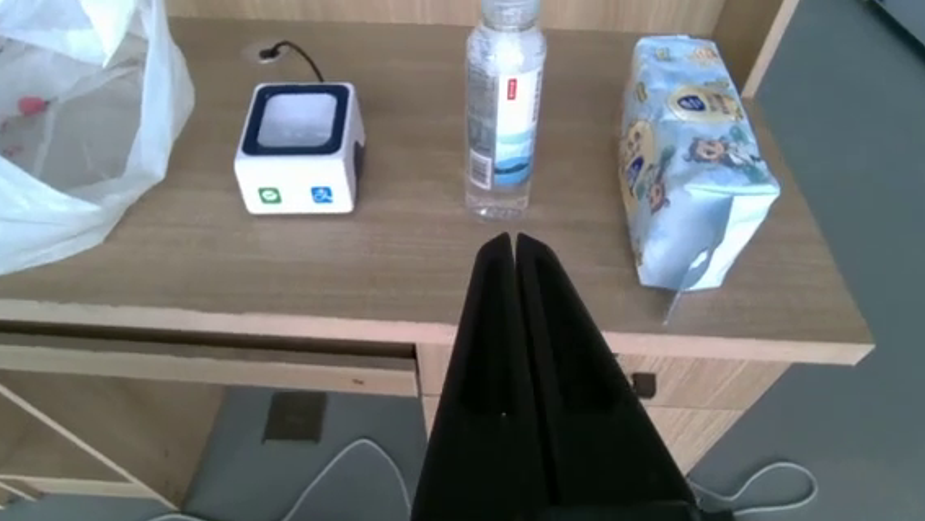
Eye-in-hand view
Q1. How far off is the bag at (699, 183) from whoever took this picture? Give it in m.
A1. 0.372 m

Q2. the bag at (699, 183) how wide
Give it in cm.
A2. 11.3 cm

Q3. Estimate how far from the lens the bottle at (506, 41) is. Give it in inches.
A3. 14.2 in

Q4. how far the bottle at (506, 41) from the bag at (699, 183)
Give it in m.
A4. 0.165 m

